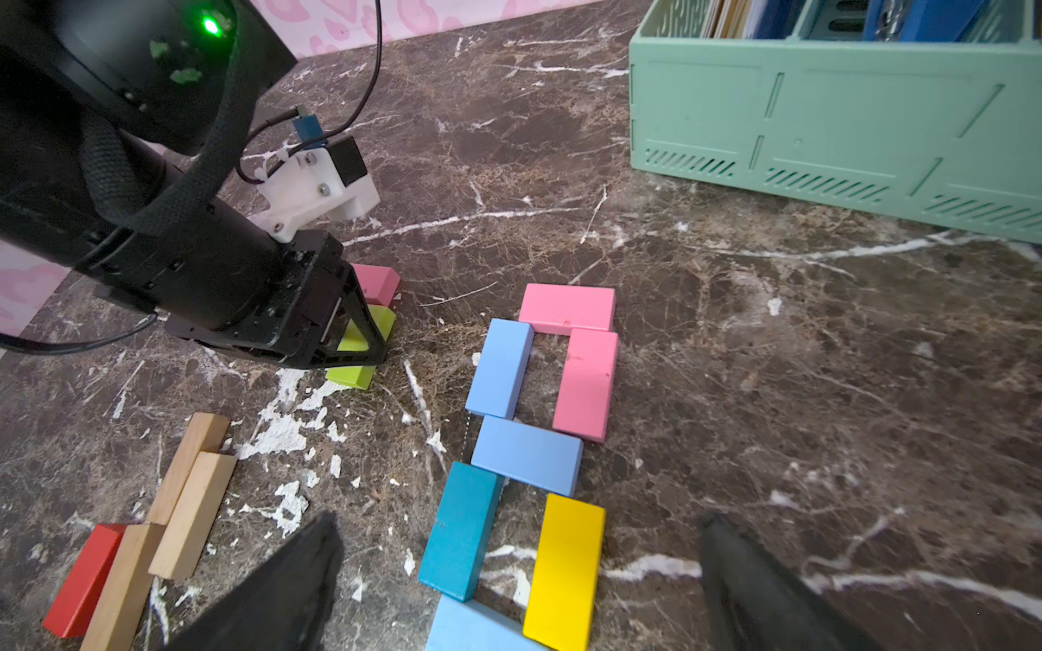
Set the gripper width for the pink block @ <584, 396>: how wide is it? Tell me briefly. The estimated width of the pink block @ <584, 396> is 0.029 m.
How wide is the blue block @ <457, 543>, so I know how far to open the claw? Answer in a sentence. To grasp the blue block @ <457, 543>, the gripper must open about 0.032 m.
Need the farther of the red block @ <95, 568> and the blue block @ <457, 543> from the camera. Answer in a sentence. Of the red block @ <95, 568> and the blue block @ <457, 543>, the camera is farther from the red block.
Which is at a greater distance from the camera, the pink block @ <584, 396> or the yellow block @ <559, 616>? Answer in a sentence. Between the pink block @ <584, 396> and the yellow block @ <559, 616>, the greater distance from the camera belongs to the pink block.
